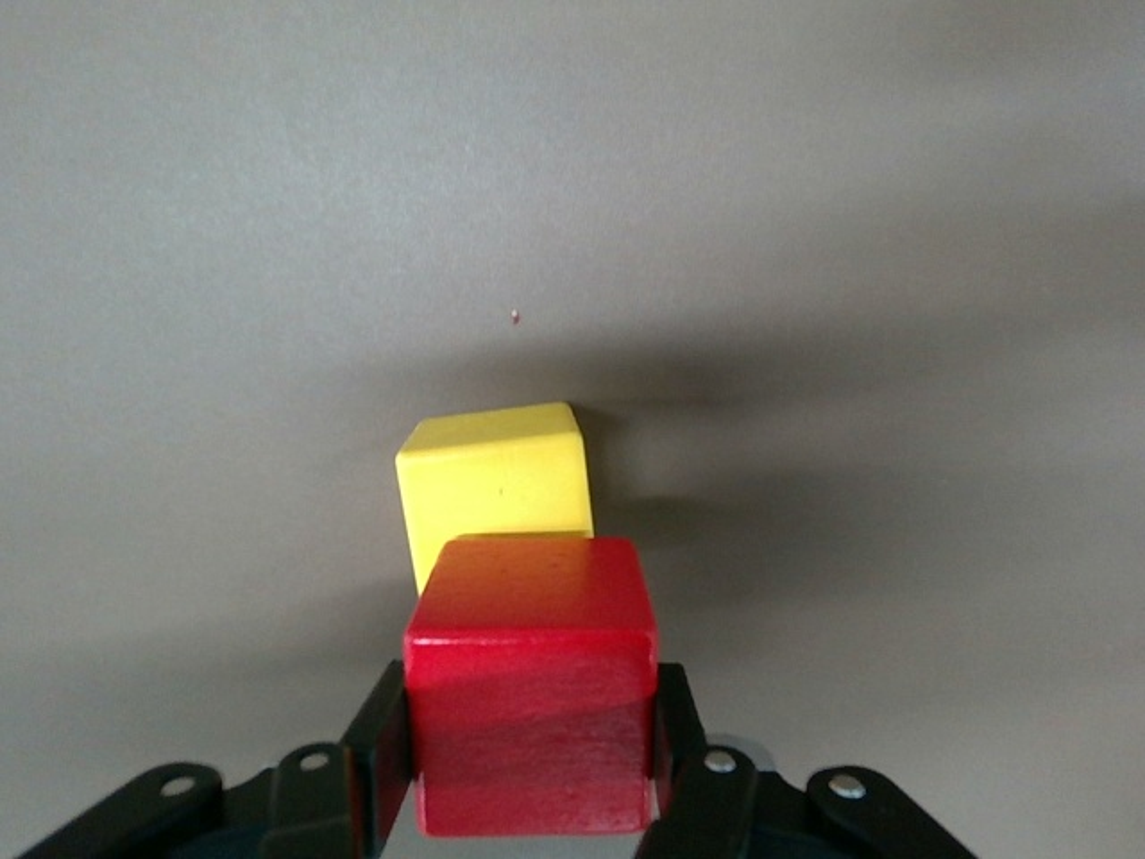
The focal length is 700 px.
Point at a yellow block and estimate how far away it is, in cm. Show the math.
Pixel: (483, 473)
Edge pixels: (403, 509), (585, 478)
Size in pixels = √((585 − 403)² + (509 − 478)²) = 185 px
Actual size ≈ 5.1 cm
Depth = focal length × actual size / size in pixels = 700 × 5.1 / 185 = 19.3 cm
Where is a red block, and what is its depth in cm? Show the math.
Pixel: (530, 636)
Edge pixels: (407, 686), (655, 686)
Size in pixels = 655 − 407 = 248 px
Actual size ≈ 5.1 cm
Depth = focal length × actual size / size in pixels = 700 × 5.1 / 248 = 14.4 cm
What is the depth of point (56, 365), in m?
0.218
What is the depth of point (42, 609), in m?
0.237
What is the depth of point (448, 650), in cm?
14.0
